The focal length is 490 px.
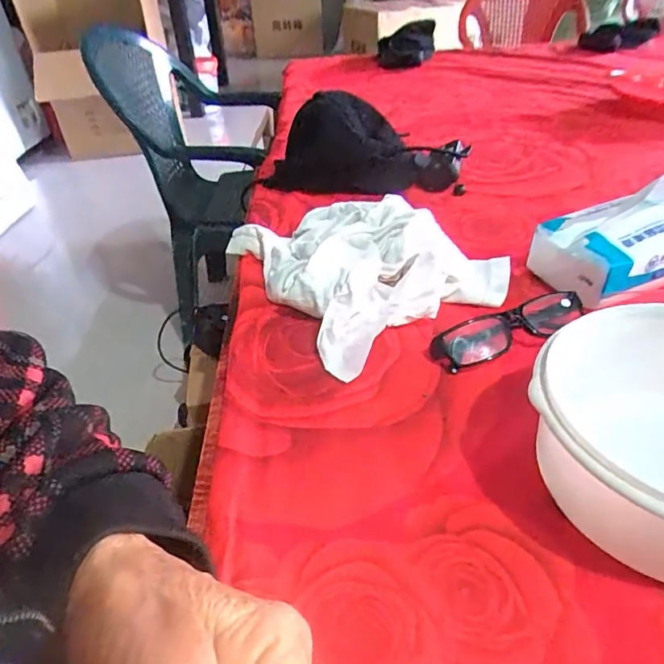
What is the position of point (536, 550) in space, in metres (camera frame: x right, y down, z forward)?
(0.115, 0.124, 0.278)

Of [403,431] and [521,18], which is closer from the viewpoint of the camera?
[403,431]

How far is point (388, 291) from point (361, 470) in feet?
0.596

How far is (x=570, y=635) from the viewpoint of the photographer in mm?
244

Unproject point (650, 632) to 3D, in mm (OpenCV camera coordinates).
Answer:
(156, 147, 241)

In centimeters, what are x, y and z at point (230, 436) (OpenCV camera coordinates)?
(-7.3, 7.5, 35.2)

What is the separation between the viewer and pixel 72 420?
0.857 ft

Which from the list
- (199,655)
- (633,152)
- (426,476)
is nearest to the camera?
(199,655)

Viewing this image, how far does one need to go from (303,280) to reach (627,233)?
0.300 meters

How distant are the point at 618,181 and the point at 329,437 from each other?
591mm

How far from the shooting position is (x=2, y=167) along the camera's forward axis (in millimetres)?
1698

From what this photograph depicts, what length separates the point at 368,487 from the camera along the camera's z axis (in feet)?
1.040

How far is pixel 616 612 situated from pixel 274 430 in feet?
0.738

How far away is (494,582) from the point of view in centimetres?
26.8

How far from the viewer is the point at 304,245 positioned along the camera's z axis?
52.0 cm

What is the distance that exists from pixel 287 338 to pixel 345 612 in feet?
0.756

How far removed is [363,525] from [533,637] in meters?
0.102

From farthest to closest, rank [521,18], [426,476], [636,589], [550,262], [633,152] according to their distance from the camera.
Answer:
[521,18] → [633,152] → [550,262] → [426,476] → [636,589]

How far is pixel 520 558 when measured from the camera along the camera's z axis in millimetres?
277

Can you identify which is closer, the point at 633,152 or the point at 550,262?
the point at 550,262

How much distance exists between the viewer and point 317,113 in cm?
71.0

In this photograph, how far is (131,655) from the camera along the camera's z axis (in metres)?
0.145

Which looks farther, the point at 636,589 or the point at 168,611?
the point at 636,589
